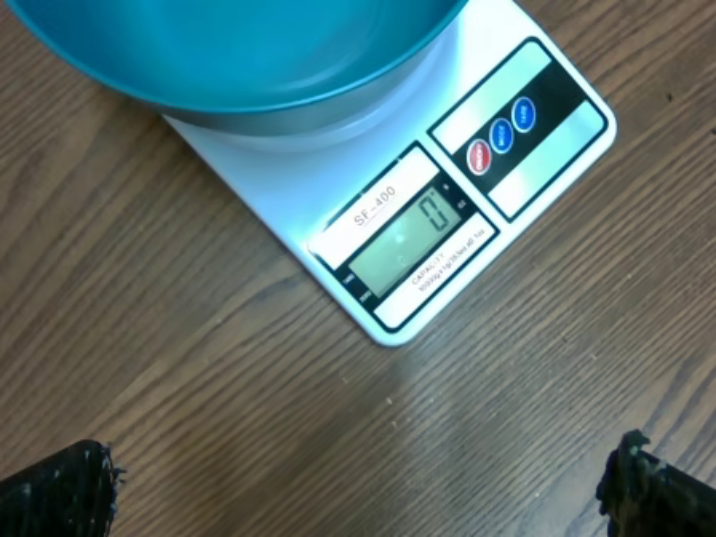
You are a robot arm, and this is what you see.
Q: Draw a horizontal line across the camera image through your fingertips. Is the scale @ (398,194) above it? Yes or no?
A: Yes.
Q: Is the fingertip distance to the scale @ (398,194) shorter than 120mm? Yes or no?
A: No.
